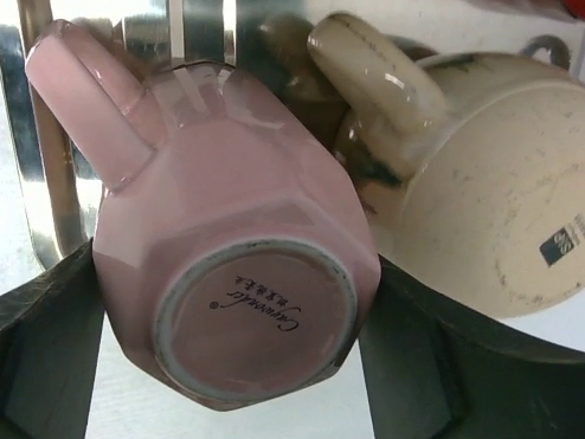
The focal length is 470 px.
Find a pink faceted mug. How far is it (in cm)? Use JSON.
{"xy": [237, 258], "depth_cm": 10.3}
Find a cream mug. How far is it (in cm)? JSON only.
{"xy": [482, 157], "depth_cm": 13.8}
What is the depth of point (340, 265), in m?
0.110
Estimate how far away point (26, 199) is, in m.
0.194
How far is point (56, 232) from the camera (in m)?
0.201
